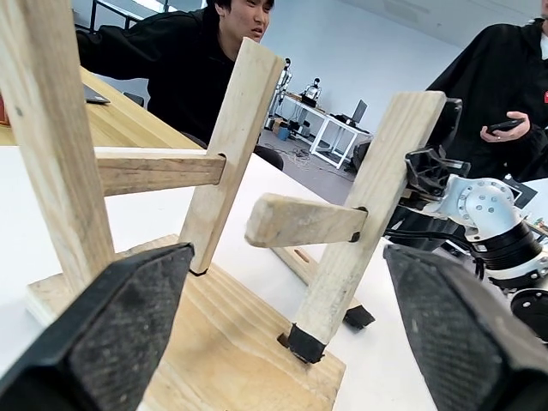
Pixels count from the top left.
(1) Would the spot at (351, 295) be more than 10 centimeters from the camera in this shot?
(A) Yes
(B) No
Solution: A
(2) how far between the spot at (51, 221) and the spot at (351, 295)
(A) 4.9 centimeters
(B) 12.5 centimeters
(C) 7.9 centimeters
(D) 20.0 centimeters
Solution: D
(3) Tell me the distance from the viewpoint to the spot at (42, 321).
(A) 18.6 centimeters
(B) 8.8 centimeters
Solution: A
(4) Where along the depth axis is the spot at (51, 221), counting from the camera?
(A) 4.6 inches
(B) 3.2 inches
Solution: A
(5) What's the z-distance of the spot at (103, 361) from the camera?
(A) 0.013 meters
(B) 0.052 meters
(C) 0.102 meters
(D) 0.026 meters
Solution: B
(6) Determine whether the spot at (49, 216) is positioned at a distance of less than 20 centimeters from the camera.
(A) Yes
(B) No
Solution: A
